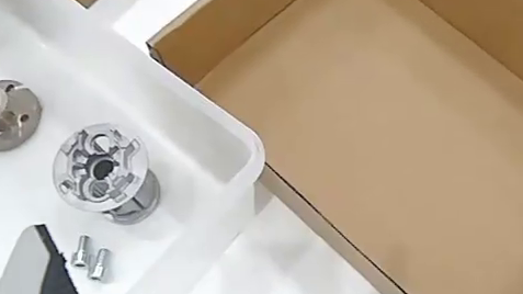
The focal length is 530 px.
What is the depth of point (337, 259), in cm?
36.6
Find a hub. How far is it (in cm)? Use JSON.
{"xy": [1, 111], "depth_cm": 37.2}
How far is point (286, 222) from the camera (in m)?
0.372
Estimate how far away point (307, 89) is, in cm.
40.7
